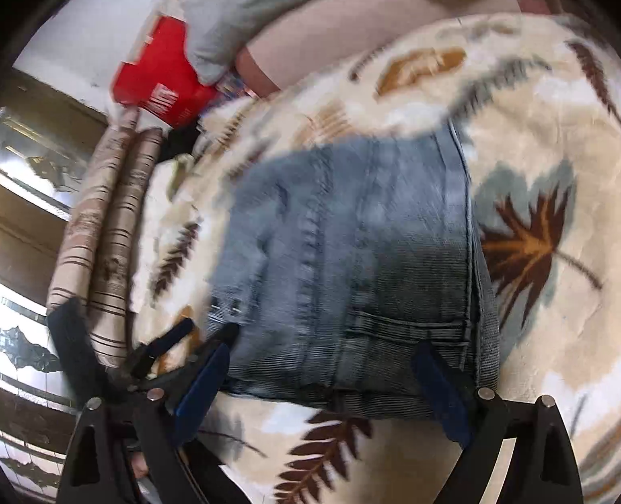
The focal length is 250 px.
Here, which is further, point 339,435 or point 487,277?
point 339,435

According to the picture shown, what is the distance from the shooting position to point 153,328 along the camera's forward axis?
375 mm

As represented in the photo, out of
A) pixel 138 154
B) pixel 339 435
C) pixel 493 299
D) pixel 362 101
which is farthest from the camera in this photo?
pixel 138 154

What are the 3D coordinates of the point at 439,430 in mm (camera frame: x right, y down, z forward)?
(71, 96, 95)

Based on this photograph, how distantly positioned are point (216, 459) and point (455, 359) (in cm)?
25.9

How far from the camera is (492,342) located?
9.1 cm

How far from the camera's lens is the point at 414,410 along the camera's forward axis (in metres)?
0.095

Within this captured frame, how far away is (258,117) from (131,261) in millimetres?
472

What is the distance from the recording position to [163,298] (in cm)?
36.2

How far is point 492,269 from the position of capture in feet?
0.366

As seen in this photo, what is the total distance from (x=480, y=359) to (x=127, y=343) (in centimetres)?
67.1

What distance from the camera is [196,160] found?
64.0 centimetres

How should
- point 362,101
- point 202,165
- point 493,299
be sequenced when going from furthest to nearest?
point 202,165 > point 362,101 > point 493,299

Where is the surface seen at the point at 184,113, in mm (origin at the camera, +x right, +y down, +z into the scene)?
(-409, -455, 634)

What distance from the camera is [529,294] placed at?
0.303 ft

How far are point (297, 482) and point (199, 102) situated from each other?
86.6cm

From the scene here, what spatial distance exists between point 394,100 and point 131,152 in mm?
748

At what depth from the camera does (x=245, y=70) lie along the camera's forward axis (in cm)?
52.3

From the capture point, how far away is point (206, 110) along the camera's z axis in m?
0.648

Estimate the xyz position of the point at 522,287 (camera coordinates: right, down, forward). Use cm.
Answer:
(11.5, 1.6, 9.7)

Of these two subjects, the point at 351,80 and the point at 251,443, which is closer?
the point at 251,443

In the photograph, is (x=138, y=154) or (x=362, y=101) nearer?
(x=362, y=101)

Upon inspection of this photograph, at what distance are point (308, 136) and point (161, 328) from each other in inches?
14.66
